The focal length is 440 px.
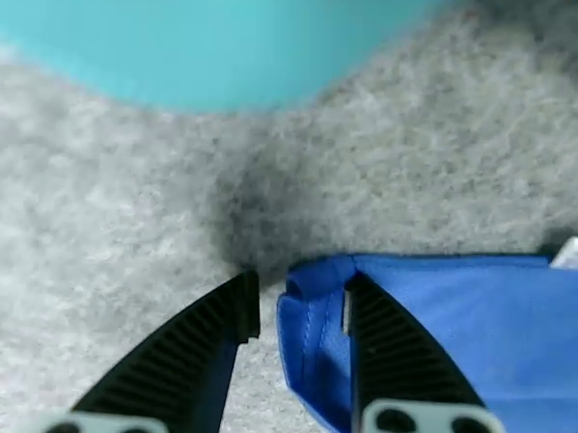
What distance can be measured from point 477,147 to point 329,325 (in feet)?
0.23

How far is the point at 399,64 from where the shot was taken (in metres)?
0.08

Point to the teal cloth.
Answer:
[219, 37]

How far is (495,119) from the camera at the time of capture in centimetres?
9.4

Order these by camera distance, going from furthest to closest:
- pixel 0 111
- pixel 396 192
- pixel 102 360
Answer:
pixel 102 360 → pixel 396 192 → pixel 0 111

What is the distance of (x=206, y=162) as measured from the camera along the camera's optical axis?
9.0 centimetres

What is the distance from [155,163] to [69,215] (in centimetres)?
2.5

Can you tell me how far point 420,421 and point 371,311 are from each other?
0.04m

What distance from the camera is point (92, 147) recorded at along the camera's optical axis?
8.4 centimetres

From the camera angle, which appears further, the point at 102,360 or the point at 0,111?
the point at 102,360

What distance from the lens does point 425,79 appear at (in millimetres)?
85

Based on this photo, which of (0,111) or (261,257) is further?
(261,257)

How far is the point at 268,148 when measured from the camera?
0.09 meters

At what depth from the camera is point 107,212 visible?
9.7cm

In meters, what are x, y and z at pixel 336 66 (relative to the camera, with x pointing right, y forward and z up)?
(0.008, 0.079, 0.027)

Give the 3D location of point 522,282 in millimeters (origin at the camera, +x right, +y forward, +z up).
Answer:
(67, 130, -19)

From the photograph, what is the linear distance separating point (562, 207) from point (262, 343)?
0.10 m

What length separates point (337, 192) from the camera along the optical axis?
4.02 inches
